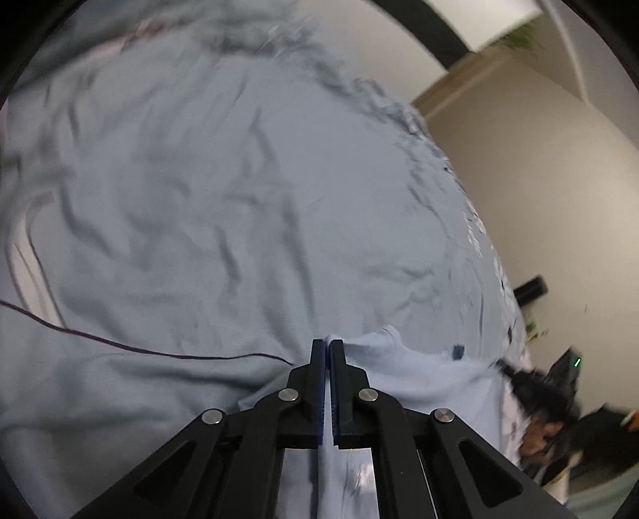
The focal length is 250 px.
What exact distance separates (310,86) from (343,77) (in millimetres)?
150

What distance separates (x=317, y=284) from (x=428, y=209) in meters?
0.308

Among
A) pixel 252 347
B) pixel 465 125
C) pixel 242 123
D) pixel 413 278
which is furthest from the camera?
pixel 465 125

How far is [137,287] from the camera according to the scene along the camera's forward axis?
0.119 meters

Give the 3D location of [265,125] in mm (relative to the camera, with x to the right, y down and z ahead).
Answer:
(-67, -182, 240)

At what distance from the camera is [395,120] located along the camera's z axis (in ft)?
2.323

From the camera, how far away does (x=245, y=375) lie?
0.431ft

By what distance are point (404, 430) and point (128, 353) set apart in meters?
0.134

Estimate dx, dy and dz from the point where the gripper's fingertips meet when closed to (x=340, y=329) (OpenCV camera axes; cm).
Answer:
(1.4, 0.4, 6.1)

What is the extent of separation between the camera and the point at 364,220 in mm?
275

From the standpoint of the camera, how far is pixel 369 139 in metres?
0.428

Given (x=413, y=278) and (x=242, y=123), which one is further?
(x=413, y=278)

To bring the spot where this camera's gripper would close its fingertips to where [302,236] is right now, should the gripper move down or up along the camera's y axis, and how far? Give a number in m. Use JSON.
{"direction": "up", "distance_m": 0.072}

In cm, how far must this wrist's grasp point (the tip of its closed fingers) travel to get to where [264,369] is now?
4.1

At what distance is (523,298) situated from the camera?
1298 mm

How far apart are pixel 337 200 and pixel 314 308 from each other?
132 millimetres

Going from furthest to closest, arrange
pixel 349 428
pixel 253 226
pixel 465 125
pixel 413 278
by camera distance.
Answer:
pixel 465 125 > pixel 413 278 > pixel 253 226 > pixel 349 428

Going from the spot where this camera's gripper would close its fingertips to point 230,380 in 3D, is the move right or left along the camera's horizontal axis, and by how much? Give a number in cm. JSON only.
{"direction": "left", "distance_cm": 5.3}

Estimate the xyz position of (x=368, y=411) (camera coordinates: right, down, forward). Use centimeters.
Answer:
(1.5, 4.4, 7.3)

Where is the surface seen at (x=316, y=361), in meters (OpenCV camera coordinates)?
(-0.003, 0.036, 0.105)

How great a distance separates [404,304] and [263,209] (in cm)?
17.5

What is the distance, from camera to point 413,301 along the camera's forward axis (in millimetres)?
269

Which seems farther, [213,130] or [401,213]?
[401,213]

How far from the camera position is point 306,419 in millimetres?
72

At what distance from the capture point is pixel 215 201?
17.1 cm

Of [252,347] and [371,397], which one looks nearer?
[371,397]

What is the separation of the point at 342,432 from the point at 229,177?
7.85 inches
